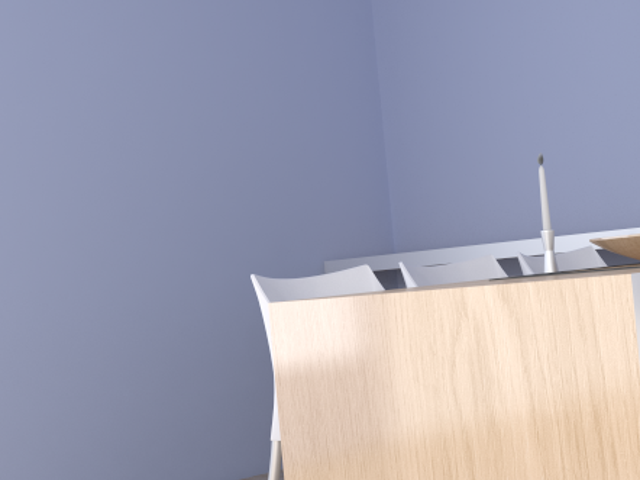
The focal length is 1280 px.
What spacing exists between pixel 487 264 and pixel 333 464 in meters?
1.29

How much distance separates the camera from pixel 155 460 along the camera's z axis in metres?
4.88

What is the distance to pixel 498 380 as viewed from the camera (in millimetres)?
2574

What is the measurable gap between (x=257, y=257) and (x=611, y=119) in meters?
1.55

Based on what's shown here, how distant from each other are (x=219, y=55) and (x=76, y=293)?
3.92 feet

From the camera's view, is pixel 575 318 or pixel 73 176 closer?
pixel 575 318

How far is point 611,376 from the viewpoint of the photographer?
2381 millimetres

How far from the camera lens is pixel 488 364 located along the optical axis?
259 cm

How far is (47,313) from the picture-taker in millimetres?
4622

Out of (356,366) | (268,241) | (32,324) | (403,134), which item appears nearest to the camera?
(356,366)

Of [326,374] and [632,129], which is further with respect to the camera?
[632,129]

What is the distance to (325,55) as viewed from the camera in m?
5.71

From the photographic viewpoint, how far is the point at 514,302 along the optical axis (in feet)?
8.33

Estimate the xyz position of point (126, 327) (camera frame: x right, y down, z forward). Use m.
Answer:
(-0.71, 0.32, 4.85)

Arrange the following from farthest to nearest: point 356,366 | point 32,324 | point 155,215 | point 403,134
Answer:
point 403,134
point 155,215
point 32,324
point 356,366

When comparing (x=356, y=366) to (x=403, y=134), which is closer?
(x=356, y=366)

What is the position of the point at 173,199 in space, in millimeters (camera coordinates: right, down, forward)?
(-566, -157, 5052)

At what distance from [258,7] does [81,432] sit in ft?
6.33

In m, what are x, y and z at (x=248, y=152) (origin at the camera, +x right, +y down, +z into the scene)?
(-0.29, -0.36, 5.34)

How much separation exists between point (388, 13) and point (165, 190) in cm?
150

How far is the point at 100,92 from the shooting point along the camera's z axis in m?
4.86

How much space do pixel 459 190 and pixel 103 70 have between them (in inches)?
65.1

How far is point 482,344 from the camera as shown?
2.60 m
